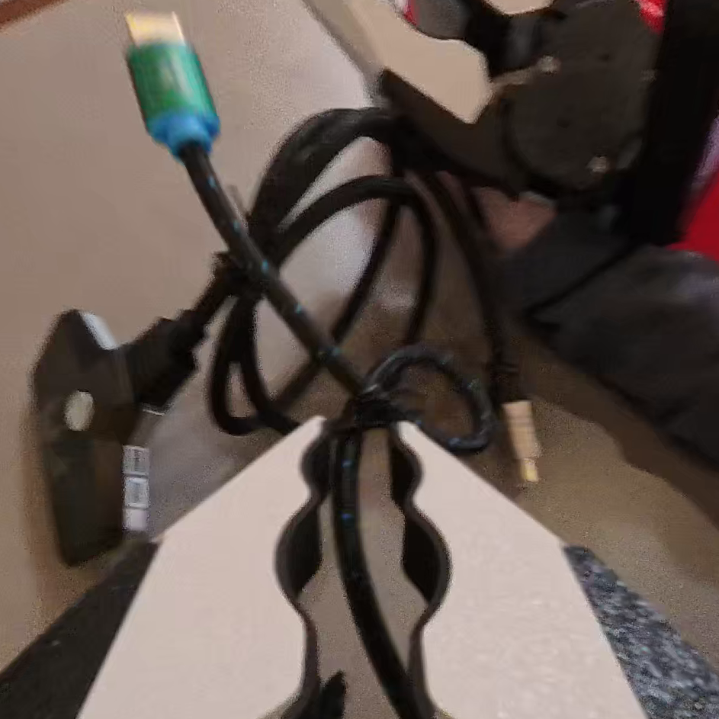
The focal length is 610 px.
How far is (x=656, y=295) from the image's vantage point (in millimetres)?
281

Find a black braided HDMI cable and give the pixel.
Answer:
(354,564)

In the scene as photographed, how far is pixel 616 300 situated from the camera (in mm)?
286

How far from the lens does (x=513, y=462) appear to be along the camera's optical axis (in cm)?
28.0

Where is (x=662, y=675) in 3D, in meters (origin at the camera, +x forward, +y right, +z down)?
(0.068, 0.037, 0.038)

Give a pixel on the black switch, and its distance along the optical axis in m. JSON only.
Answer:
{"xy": [77, 430], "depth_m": 0.215}

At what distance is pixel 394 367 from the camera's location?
16.5cm

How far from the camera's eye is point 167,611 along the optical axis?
7.8 cm

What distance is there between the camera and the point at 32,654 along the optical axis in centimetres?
7.1

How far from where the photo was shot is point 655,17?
32.2cm

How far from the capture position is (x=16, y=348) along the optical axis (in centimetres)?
27.5

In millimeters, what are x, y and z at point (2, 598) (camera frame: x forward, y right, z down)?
(210, -130, 88)
